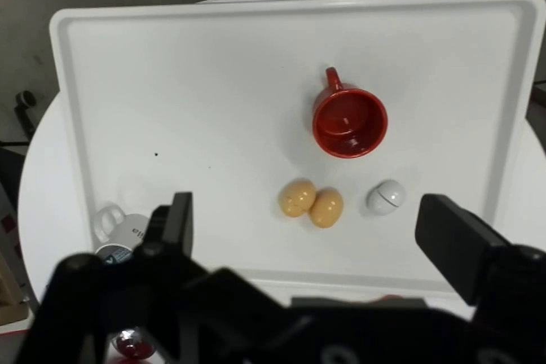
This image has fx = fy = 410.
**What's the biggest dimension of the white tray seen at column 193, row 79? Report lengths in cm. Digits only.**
65.2

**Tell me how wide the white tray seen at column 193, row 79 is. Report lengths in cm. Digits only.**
46.0

